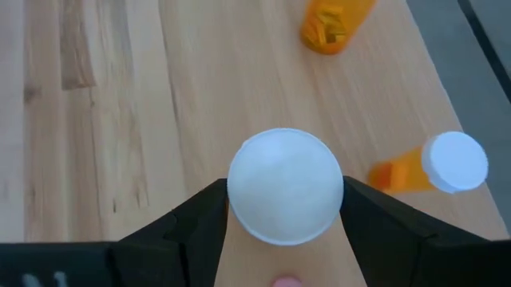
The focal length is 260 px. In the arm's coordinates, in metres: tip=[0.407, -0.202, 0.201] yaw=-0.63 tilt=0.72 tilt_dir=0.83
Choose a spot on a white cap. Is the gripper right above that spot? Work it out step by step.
White cap: pixel (285, 185)
Going straight down, the gripper lands at: (284, 188)
Offset right in the picture ≈ -0.002 m
Offset up in the picture ≈ -0.001 m
Picture right, in the arm's axes = (cos(yaw), sin(yaw)) = (cos(-0.63), sin(-0.63)) = (0.808, -0.589)
Picture up, in the arm's axes = (-sin(yaw), cos(yaw)) = (0.589, 0.808)
Move = offset right · picture right + offset up · picture up = -0.002 · (0.808, -0.589) + (-0.001) · (0.589, 0.808) = (-0.002, 0.000) m
New position = tip + move = (0.407, -0.202) + (-0.002, 0.000) = (0.405, -0.202) m
Distance to move = √((-0.002)² + 0.000²) = 0.002 m
Lined up (within 0.02 m)? 0.002 < 0.02, so yes
